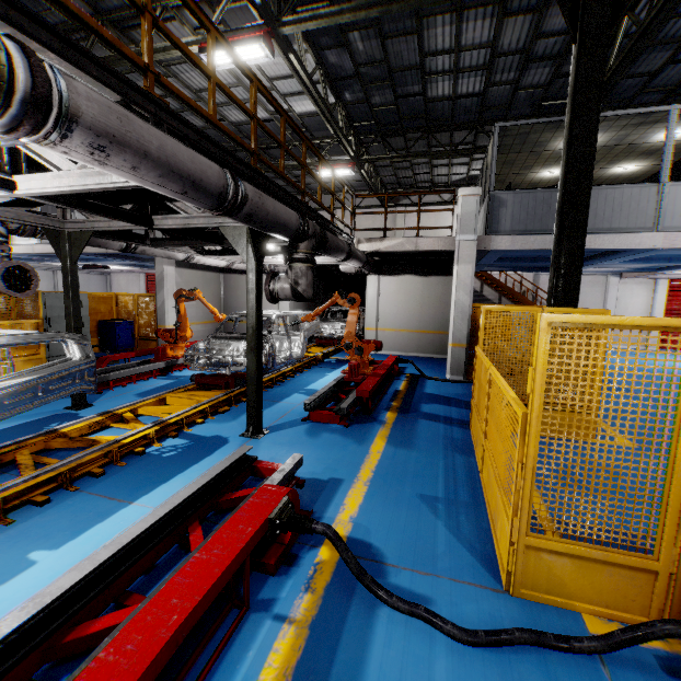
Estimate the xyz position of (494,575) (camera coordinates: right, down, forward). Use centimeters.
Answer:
(132, 201, 299)

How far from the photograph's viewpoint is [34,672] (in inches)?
80.7

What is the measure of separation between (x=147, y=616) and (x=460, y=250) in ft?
33.0

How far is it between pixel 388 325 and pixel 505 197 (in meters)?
6.49

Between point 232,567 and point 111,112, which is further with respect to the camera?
point 111,112

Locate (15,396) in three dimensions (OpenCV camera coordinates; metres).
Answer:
(-3.16, 0.55, 3.40)

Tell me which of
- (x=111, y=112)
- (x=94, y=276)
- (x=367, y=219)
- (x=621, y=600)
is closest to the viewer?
(x=111, y=112)

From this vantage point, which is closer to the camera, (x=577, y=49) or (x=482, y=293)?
(x=577, y=49)

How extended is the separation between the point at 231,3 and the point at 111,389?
957 cm

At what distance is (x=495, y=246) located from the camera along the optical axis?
998cm

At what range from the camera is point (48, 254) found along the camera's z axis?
600 inches

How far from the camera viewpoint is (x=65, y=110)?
2.14m

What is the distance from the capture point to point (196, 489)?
347 centimetres

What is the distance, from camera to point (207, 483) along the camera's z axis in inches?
150

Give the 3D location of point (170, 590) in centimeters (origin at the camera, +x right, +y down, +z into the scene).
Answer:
(-98, 145, 202)

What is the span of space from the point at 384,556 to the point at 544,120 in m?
11.2

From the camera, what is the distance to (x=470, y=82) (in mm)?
11159

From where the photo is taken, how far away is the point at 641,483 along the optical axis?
4630 millimetres

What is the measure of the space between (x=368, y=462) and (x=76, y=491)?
3596mm

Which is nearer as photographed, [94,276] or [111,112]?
[111,112]

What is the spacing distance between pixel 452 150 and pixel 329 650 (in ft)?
51.2

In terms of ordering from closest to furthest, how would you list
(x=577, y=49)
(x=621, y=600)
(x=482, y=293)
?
(x=621, y=600) → (x=577, y=49) → (x=482, y=293)

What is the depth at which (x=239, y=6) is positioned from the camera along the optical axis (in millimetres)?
8368
